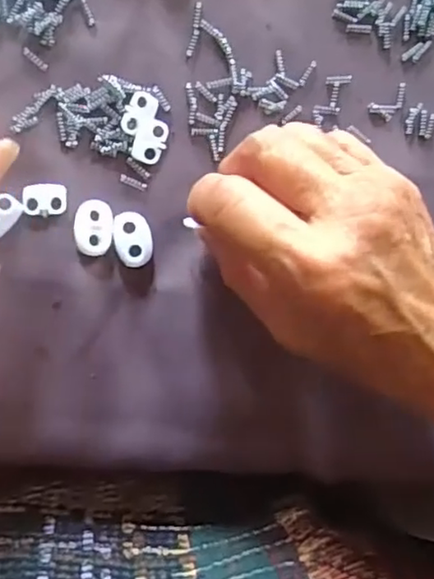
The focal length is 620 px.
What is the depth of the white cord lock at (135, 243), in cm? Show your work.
Endpoints: (132, 211), (132, 268)
True size ≈ 2.4 cm
Size in pixels = 268 − 211 = 57 px
Distance = focal length × true size / size in pixels = 620 × 2.4 / 57 = 26.1 cm
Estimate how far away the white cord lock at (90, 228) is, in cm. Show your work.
Endpoints: (93, 199), (93, 257)
True size ≈ 2.4 cm
Size in pixels = 257 − 199 = 58 px
Distance = focal length × true size / size in pixels = 620 × 2.4 / 58 = 25.7 cm
